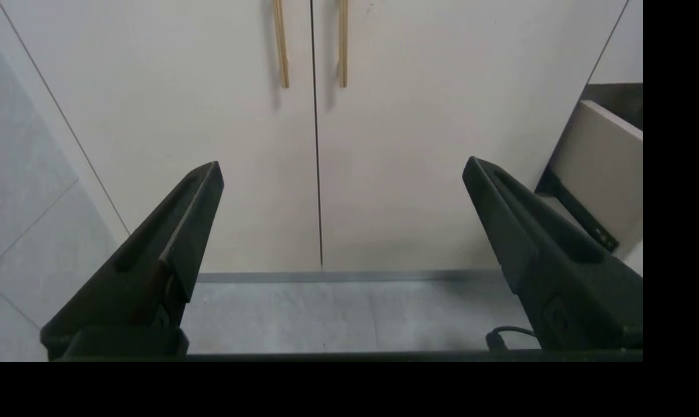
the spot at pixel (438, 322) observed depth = 76 cm
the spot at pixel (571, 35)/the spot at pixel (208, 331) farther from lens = the spot at pixel (208, 331)
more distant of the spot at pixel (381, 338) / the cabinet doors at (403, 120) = the spot at pixel (381, 338)
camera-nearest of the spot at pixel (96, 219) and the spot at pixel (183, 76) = the spot at pixel (183, 76)
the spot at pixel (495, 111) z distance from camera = 51 cm
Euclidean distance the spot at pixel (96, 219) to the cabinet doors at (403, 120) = 62 cm
